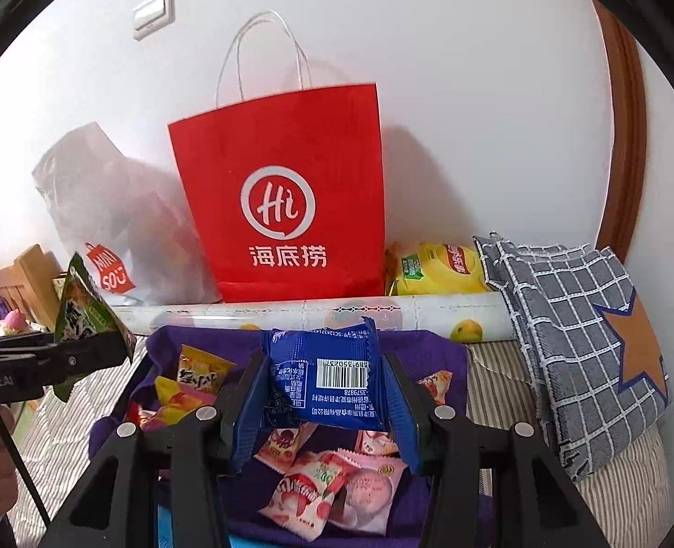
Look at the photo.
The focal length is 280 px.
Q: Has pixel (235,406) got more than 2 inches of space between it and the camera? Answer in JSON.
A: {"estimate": true}
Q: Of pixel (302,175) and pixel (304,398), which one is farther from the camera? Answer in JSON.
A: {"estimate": "pixel (302,175)"}
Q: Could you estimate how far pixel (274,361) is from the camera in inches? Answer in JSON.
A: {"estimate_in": 4.3}
